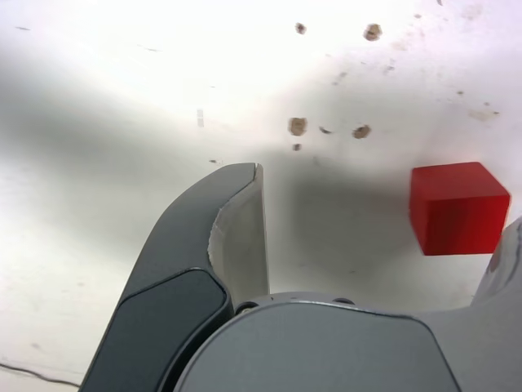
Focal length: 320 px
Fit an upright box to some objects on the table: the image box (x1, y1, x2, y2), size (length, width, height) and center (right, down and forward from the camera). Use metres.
- red cube: [409, 162, 511, 256]; [0.041, 0.039, 0.041]; [0.114, 0.006, 0.192] m

